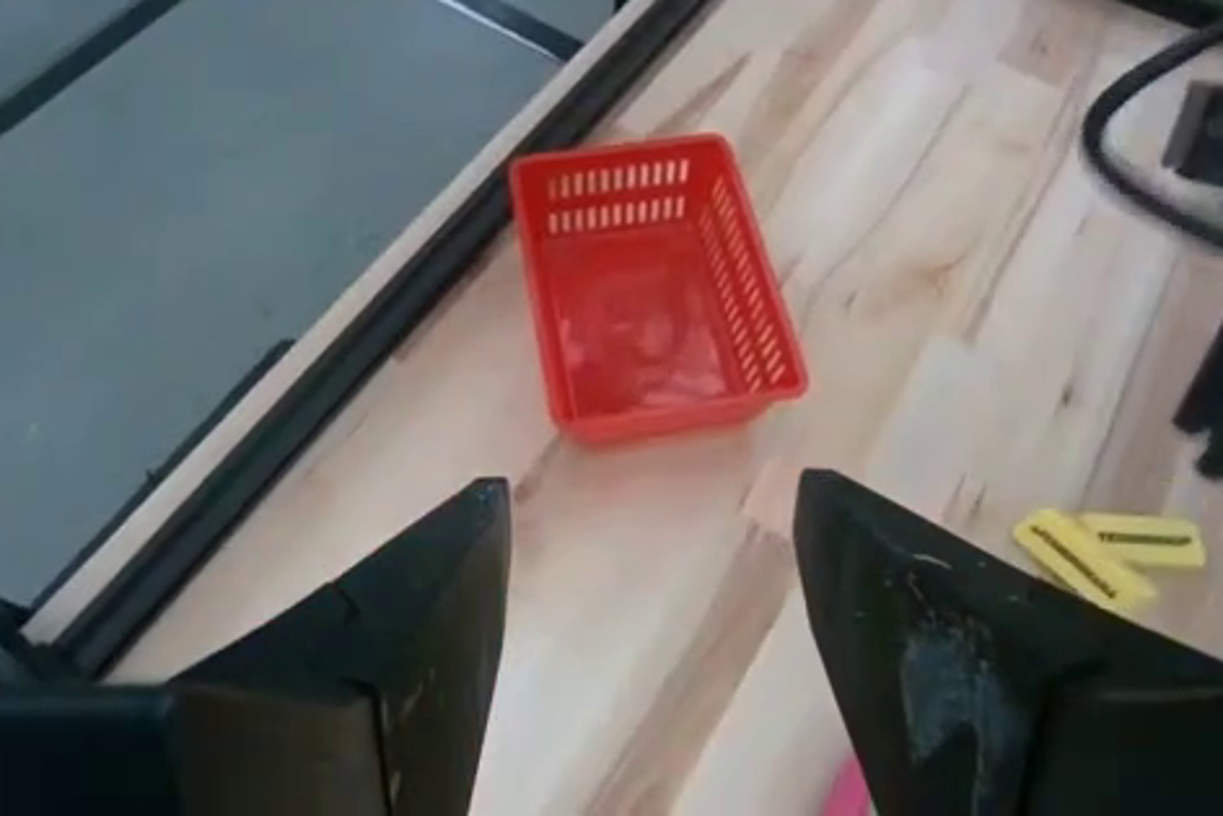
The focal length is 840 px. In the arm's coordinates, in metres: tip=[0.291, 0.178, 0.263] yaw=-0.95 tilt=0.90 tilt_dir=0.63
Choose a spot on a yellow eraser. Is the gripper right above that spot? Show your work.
Yellow eraser: at (1050, 534)
Spot straight below the gripper: (622, 755)
Offset right in the image ≈ 0.203 m
Offset up in the image ≈ 0.092 m
Image right, in the arm's axes = (cos(yaw), sin(yaw)) = (cos(-0.95), sin(-0.95)) = (0.582, -0.813)
Image up, in the arm's axes = (-sin(yaw), cos(yaw)) = (0.813, 0.582)
Move = offset right × image right + offset up × image up = 0.203 × (0.582, -0.813) + 0.092 × (0.813, 0.582) = (0.193, -0.111) m
Goal = tip + move = (0.291, 0.178) + (0.193, -0.111) = (0.484, 0.067) m
Distance to move = √(0.193² + (-0.111)²) = 0.223 m
Lined up (within 0.02 m)? 0.223 ≥ 0.02, so no
